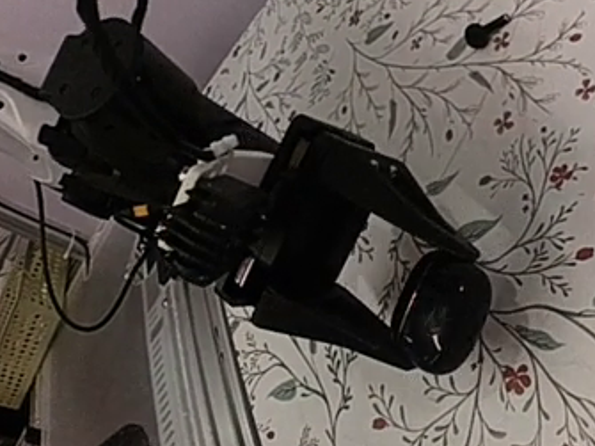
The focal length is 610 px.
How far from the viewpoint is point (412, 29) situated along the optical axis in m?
0.438

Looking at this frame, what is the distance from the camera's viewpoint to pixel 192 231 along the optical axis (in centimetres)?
21.5

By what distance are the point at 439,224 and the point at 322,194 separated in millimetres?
55

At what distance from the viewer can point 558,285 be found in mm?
263

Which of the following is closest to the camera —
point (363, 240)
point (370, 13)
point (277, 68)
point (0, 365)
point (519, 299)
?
point (519, 299)

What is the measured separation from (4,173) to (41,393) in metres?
0.360

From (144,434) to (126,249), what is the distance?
0.283 metres

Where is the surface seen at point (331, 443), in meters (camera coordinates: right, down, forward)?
(0.017, 0.133, 0.350)

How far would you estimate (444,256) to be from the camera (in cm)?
26.2

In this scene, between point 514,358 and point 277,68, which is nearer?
point 514,358

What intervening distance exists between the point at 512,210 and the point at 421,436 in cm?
12.8

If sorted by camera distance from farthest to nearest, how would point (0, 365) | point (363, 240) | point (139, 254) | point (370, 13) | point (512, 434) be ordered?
point (0, 365)
point (139, 254)
point (370, 13)
point (363, 240)
point (512, 434)

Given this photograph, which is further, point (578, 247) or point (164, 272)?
point (164, 272)

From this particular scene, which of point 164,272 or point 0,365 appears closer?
point 164,272

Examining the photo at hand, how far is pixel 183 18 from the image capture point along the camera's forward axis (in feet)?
2.537

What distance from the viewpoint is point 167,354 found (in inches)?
22.42

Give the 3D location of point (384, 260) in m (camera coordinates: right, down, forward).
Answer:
(0.053, 0.023, 0.370)

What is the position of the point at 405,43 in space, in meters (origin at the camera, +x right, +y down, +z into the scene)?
(0.080, -0.135, 0.438)

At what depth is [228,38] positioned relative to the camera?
2.636 feet

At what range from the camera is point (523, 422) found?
253mm

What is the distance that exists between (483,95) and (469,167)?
0.161ft

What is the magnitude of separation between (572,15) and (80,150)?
302 millimetres

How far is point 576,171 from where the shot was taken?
27.5 centimetres
